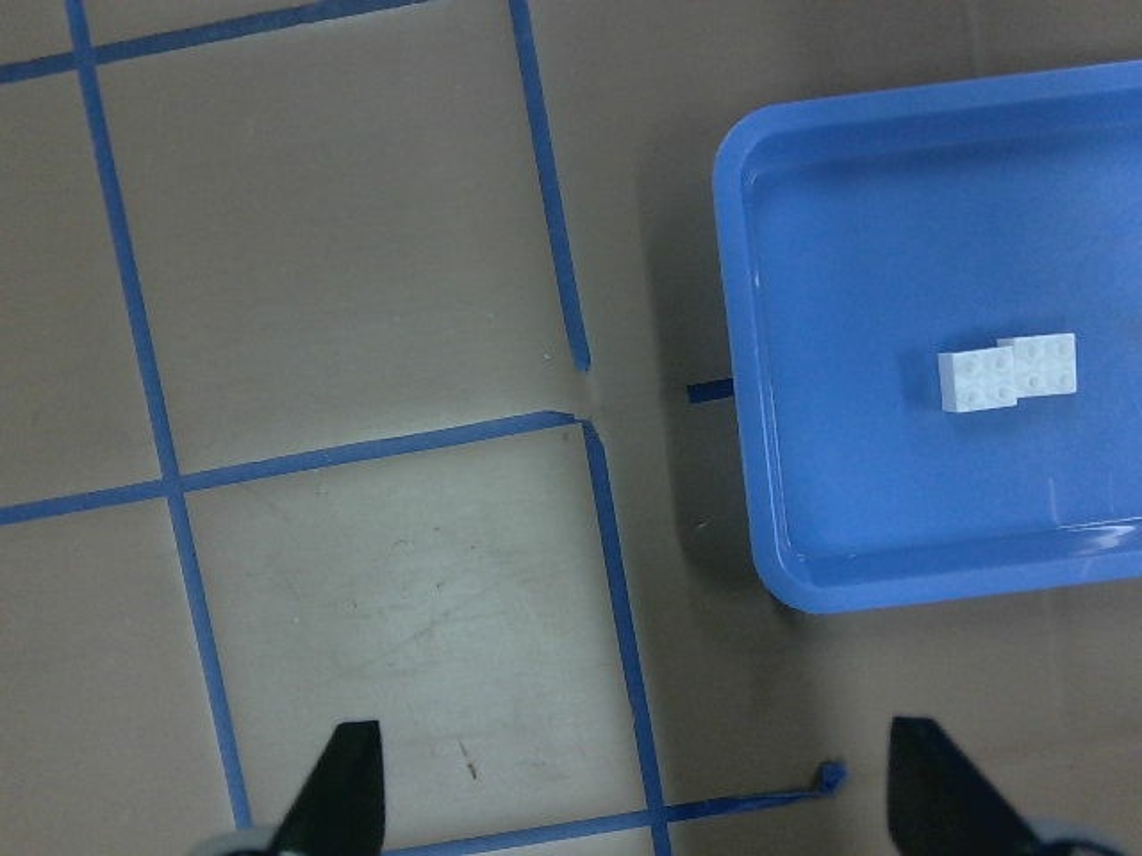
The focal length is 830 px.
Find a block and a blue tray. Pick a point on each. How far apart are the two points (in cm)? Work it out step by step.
Block: at (976, 378), depth ≈ 44.1 cm
Blue tray: at (902, 227), depth ≈ 45.5 cm
Difference in the image plane ≈ 9.1 cm
Depth difference = 45.5 − 44.1 = 1.4 cm
Straight-line distance = √(difference in the image plane² + depth difference²) = √(9.1² + 1.4²) = 9.2 cm
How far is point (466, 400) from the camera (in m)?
0.469
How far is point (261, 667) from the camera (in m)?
0.483
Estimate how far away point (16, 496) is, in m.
0.477
